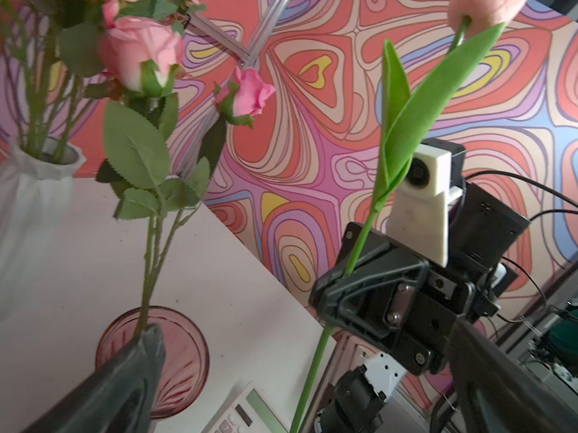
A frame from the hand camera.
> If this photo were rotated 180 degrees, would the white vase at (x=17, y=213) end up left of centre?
No
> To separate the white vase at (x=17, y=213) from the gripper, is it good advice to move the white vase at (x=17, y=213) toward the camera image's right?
No
